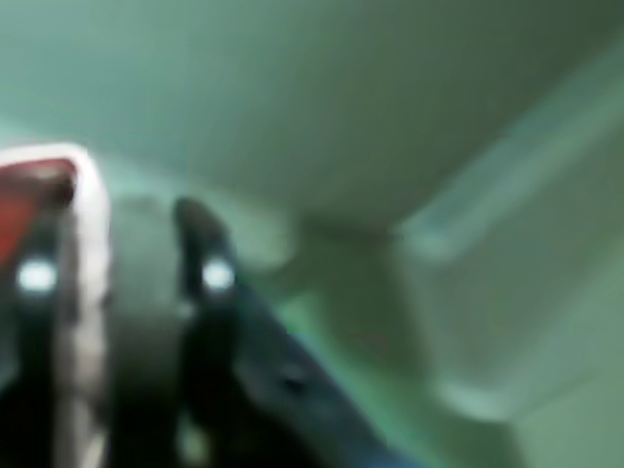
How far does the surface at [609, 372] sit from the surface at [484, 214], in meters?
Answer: 0.153
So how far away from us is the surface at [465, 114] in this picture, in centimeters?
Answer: 66.2
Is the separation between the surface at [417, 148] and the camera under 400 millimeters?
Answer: no
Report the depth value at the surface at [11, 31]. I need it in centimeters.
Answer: 51.5
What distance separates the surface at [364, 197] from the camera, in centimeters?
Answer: 70.2
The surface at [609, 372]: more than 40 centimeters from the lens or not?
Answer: yes
